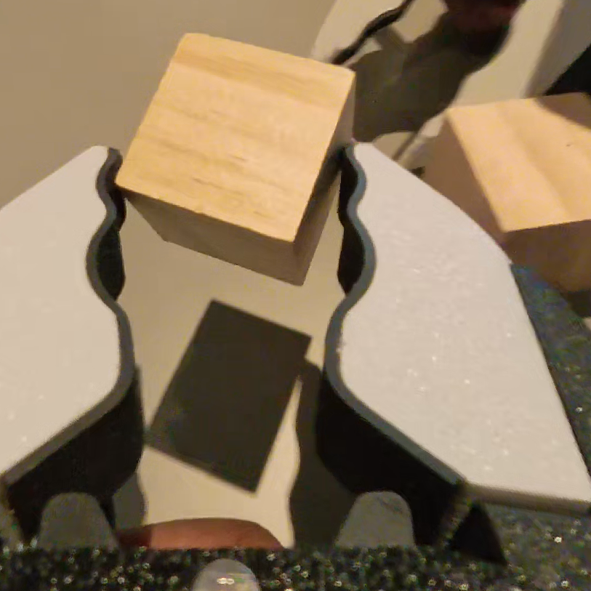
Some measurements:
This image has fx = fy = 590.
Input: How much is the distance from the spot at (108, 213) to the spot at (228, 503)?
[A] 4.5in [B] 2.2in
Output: [A] 4.5in
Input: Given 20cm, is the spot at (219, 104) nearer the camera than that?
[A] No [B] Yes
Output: [B] Yes
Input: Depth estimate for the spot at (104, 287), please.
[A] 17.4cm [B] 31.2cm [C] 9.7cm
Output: [C] 9.7cm
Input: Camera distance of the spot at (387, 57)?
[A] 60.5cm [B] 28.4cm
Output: [B] 28.4cm
